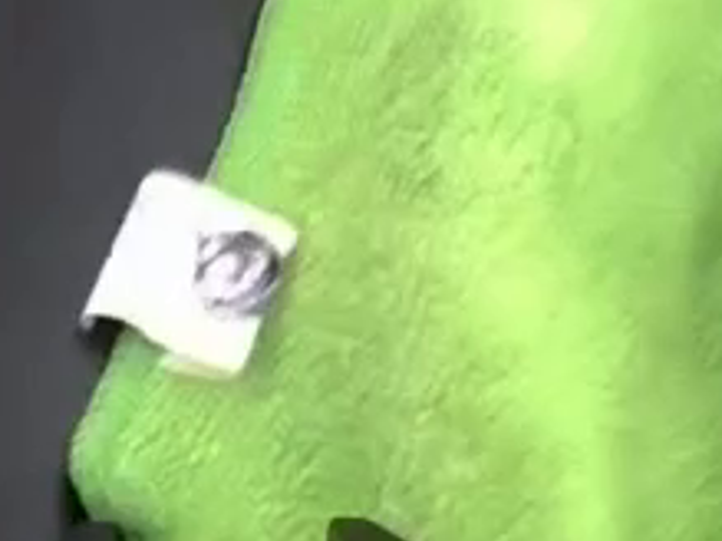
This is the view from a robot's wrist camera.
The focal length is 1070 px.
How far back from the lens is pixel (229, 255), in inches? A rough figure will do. about 5in
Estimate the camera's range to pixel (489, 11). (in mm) about 154mm
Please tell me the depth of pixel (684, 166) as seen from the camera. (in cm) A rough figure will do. about 15cm
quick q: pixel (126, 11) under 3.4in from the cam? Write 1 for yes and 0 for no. 0
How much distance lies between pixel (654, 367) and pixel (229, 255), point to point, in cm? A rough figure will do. about 5cm
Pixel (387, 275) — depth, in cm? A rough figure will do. about 13cm
